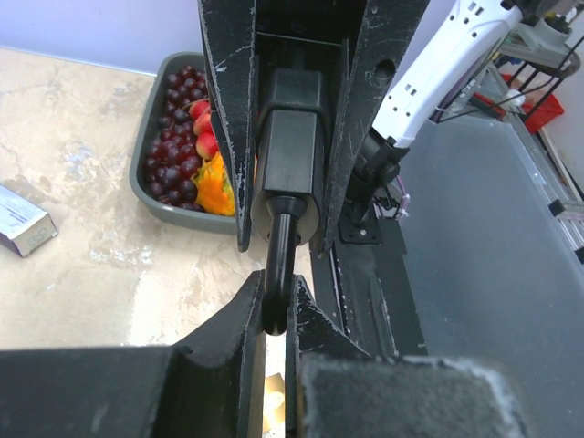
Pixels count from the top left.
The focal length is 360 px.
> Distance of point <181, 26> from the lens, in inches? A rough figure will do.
I'd estimate 25 inches.
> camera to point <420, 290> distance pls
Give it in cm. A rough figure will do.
Close to 54 centimetres.
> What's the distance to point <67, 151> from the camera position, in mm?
Approximately 514 millimetres.
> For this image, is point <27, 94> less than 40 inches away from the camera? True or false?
True
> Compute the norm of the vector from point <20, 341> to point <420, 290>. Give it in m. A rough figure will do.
They're about 0.51 metres apart.
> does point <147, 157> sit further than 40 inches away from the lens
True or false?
False
